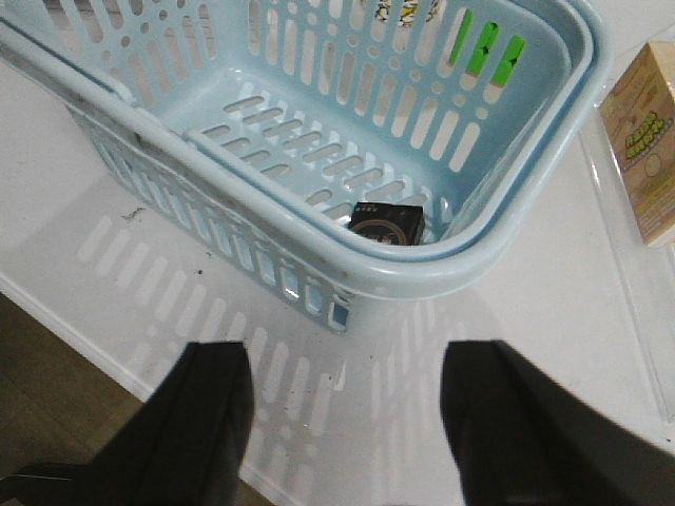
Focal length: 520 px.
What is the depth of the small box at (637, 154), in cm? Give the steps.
Real size ~ 14.5 cm
Edge pixels: (637, 55), (637, 221)
Apparent size = 221 - 55 = 166 px
Depth = focal length * real size / apparent size = 520 * 14.5 / 166 = 45.4 cm
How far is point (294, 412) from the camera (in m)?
0.354
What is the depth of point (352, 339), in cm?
38.1
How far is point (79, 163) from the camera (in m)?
0.433
